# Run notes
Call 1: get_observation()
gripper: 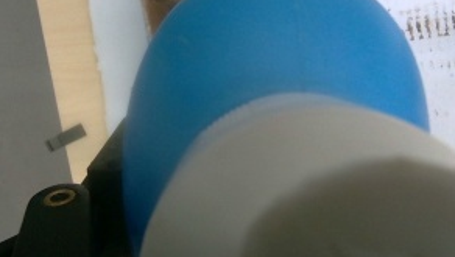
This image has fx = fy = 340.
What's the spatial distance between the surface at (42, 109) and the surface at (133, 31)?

The distance is about 91.0 centimetres.

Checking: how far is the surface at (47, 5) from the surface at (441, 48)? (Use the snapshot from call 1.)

About 55.5 centimetres.

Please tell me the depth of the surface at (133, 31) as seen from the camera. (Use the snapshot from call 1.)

The surface at (133, 31) sits about 46.8 centimetres away.

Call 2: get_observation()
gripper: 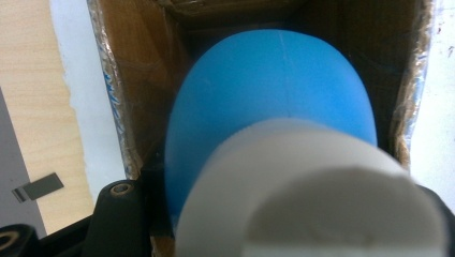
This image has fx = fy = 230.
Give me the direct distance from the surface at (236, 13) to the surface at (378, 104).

Best guess: 12.7 centimetres.

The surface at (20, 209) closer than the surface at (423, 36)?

No.

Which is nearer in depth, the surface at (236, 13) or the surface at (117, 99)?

The surface at (117, 99) is in front.

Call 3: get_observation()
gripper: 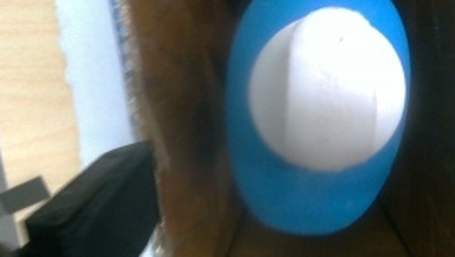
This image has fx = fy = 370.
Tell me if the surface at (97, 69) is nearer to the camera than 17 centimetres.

No.

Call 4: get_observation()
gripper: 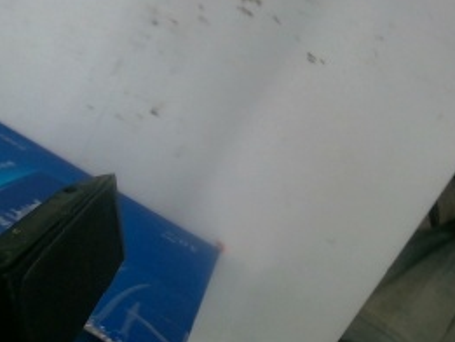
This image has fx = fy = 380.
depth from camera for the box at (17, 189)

It's roughly 27.1 centimetres from the lens.

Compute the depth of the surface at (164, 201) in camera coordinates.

Roughly 35.2 centimetres from the viewpoint.

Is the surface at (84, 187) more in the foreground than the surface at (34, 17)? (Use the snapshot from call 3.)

Yes.

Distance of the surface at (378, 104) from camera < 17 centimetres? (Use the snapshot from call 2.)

Yes.

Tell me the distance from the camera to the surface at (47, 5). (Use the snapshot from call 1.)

That's 47.7 centimetres.

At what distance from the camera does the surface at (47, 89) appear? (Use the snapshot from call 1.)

The surface at (47, 89) sits about 118.0 centimetres away.

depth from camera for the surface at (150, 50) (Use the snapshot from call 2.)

Close to 11.0 centimetres.

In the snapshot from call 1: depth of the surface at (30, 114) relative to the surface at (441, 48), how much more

About 75.4 centimetres further away.

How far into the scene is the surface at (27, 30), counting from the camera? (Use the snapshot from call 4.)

The depth is 34.1 centimetres.

